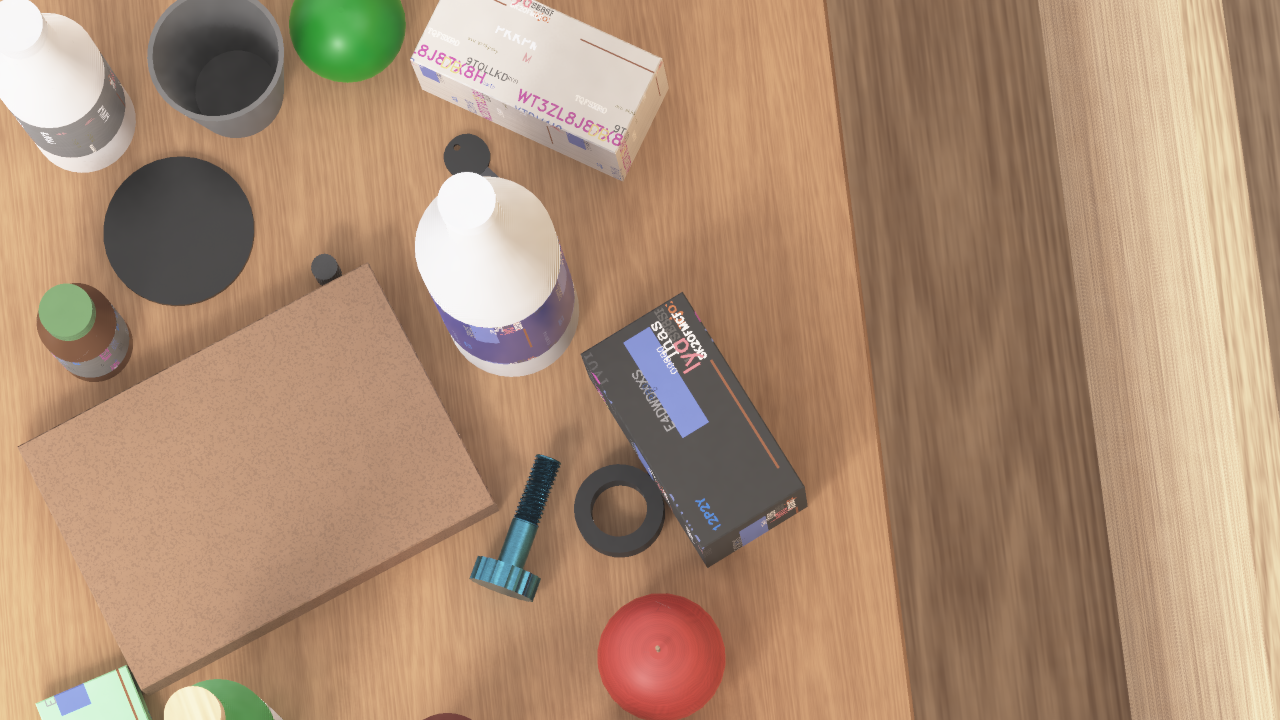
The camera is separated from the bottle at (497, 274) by 9.0 ft.
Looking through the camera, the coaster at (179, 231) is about 9.8 ft away.
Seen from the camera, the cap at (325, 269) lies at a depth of 9.7 ft.
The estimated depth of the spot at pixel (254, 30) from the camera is 9.7 ft.
